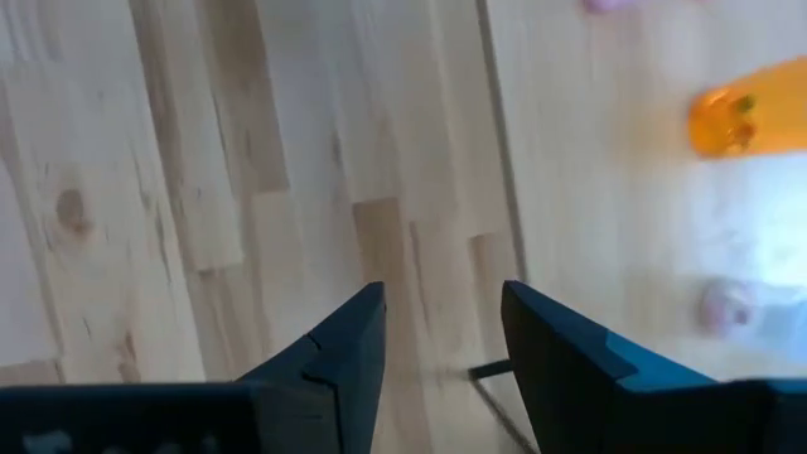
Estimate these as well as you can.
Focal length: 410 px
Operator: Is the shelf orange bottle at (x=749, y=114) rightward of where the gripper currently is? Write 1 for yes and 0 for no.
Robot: 1
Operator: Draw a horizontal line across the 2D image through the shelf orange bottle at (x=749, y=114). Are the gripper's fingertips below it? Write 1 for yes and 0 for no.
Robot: 1
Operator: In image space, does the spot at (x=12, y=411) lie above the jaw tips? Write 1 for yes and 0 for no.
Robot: 0
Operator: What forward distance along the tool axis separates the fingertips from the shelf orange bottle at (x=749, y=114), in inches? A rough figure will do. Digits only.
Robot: 4
